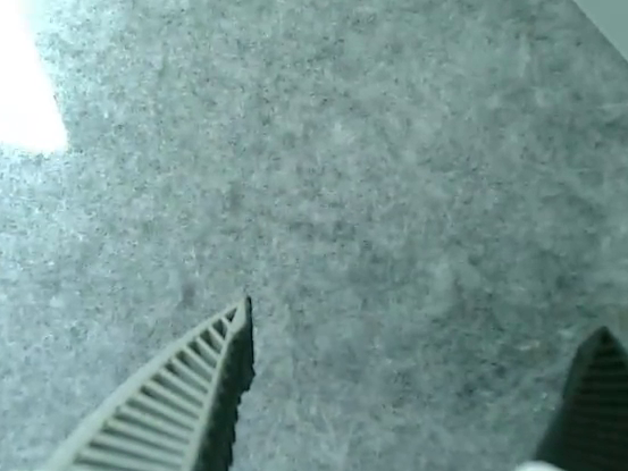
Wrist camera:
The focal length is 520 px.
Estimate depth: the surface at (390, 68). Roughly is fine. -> approximately 16 centimeters
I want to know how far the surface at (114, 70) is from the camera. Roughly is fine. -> approximately 16 centimeters
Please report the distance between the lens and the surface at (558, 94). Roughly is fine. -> approximately 15 centimeters
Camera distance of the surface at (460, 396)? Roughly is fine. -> approximately 16 centimeters
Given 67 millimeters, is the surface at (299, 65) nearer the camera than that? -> no
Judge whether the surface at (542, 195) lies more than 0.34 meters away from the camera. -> no
